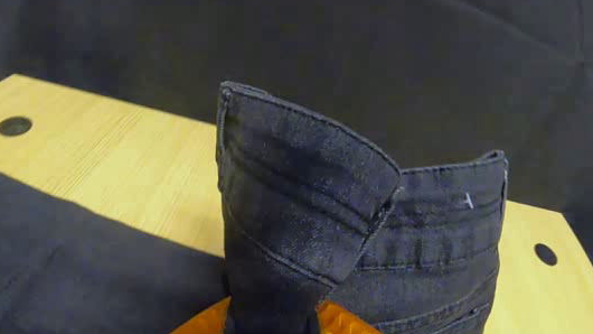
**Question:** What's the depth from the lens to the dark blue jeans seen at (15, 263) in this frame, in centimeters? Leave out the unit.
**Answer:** 24.6

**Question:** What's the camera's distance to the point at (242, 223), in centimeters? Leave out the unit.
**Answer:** 12.2

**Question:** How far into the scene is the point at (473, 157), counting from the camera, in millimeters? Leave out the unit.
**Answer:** 552

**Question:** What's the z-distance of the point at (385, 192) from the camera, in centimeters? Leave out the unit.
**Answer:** 11.7

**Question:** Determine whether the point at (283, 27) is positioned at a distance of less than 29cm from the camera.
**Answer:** no

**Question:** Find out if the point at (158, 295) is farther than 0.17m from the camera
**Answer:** yes

